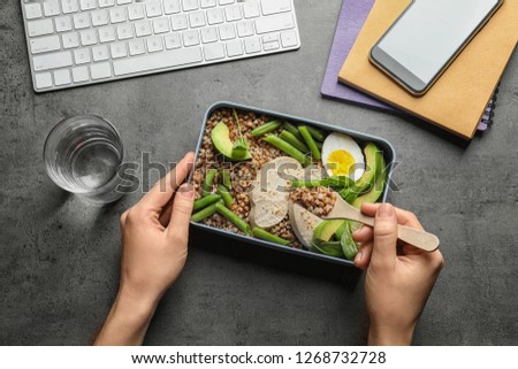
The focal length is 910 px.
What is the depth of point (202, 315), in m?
0.94
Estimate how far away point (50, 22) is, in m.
0.94
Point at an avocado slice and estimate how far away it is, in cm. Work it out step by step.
Location: (375, 186)
Edge pixels: (358, 208), (385, 162)
Span in the image = sqrt((385 - 358)**2 + (208 - 162)**2) = 53 px
Actual span ~ 5.3 cm
Distance from the camera = focal length * actual span / span in the image = 910 * 5.3 / 53 = 91.0 cm
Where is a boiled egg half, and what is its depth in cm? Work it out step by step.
Location: (342, 156)
Edge pixels: (327, 137), (359, 177)
Span in the image = sqrt((359 - 327)**2 + (177 - 137)**2) = 51 px
Actual span ~ 5.1 cm
Distance from the camera = focal length * actual span / span in the image = 910 * 5.1 / 51 = 91.0 cm
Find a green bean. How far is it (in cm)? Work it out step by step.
Location: (324, 183)
Edge pixels: (291, 183), (353, 182)
Span in the image = sqrt((353 - 291)**2 + (183 - 182)**2) = 62 px
Actual span ~ 6.2 cm
Distance from the camera = focal length * actual span / span in the image = 910 * 6.2 / 62 = 91.0 cm
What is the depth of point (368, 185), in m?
0.90
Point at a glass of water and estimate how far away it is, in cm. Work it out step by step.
Location: (85, 158)
Edge pixels: (65, 120), (109, 201)
Span in the image = sqrt((109 - 65)**2 + (201 - 120)**2) = 92 px
Actual span ~ 9.6 cm
Distance from the camera = focal length * actual span / span in the image = 910 * 9.6 / 92 = 95.0 cm
